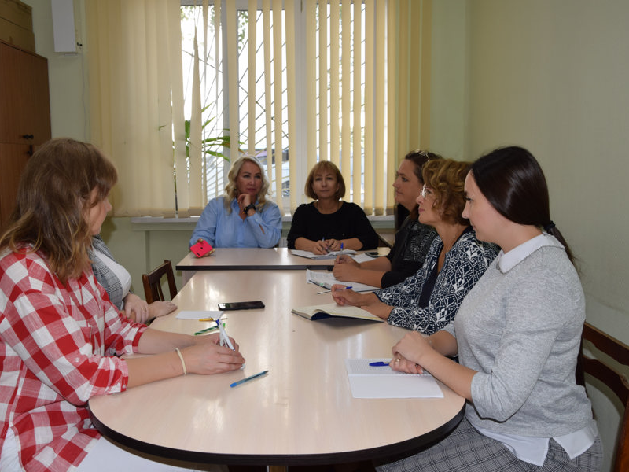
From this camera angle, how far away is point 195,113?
14.8ft

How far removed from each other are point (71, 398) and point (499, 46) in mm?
3545

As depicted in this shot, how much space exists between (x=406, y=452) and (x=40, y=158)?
126cm

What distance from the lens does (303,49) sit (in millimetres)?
4597

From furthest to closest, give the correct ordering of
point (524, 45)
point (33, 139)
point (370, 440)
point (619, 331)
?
point (33, 139)
point (524, 45)
point (619, 331)
point (370, 440)

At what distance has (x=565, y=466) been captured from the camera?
1353 mm

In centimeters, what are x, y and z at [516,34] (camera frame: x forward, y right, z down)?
(342, 126, -127)

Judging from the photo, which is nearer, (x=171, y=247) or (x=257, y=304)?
(x=257, y=304)

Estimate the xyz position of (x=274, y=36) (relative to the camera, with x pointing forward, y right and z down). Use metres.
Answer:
(4.50, -0.33, -1.66)

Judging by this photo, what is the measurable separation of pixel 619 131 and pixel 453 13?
2801 mm

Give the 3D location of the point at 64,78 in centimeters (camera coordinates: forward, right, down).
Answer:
(457, -215, -135)

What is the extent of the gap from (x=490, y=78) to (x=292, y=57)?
1.61 metres

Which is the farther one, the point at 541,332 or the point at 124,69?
the point at 124,69

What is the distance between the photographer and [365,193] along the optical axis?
4.67m

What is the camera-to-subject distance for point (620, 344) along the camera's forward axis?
1.44 m

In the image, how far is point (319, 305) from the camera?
215cm

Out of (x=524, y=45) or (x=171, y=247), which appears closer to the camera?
(x=524, y=45)

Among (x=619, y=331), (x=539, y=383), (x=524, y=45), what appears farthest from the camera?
(x=524, y=45)

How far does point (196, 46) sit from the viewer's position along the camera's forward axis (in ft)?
14.7

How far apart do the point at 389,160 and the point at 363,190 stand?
34cm

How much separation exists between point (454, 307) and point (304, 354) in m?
0.54

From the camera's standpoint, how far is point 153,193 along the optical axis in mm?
4588

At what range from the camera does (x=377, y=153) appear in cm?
463
